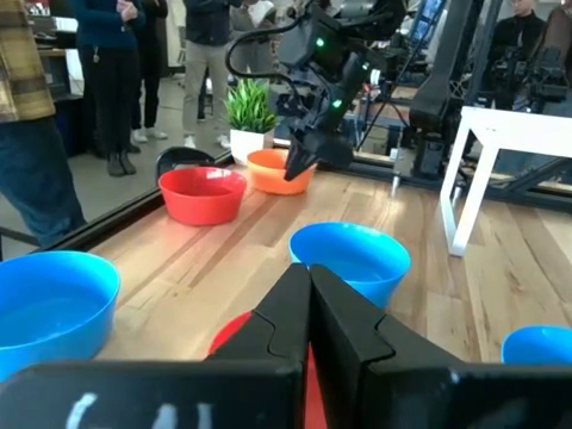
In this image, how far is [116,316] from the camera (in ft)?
1.13

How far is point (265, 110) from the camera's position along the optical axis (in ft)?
2.39

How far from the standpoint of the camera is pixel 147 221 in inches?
20.20

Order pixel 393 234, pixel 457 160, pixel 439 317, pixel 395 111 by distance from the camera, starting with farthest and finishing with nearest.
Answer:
pixel 395 111 → pixel 457 160 → pixel 393 234 → pixel 439 317

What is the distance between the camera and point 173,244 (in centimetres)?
46.4

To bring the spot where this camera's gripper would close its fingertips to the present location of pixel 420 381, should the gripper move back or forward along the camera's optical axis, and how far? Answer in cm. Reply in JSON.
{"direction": "back", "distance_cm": 6.5}

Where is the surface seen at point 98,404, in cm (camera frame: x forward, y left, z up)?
(3.4, 1.7, -1.7)

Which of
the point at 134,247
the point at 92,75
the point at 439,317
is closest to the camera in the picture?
the point at 439,317

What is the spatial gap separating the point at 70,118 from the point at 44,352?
3.52 m

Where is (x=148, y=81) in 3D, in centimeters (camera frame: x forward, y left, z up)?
(330.0, 118.7, 114.4)

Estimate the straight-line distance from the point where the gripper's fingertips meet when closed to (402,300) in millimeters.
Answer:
316

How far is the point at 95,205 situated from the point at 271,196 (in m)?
2.20

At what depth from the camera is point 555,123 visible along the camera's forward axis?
539 mm

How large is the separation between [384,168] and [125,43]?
2624mm

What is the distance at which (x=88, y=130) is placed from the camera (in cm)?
334.9

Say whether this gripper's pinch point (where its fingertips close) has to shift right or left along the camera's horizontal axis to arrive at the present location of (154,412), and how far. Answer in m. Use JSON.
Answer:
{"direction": "left", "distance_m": 0.020}

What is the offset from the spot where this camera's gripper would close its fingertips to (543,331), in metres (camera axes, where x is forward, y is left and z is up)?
(0.187, -0.190, -0.070)

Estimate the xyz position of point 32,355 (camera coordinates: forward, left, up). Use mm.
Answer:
(252, 170, -95)

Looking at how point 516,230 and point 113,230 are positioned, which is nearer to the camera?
point 113,230

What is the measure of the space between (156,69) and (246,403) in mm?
3653

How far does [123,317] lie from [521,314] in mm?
389

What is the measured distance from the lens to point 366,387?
0.06m

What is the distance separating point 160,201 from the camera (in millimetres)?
559

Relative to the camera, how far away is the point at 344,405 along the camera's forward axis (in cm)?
7.0

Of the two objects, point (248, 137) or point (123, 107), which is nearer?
point (248, 137)

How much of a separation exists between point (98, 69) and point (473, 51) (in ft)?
8.97
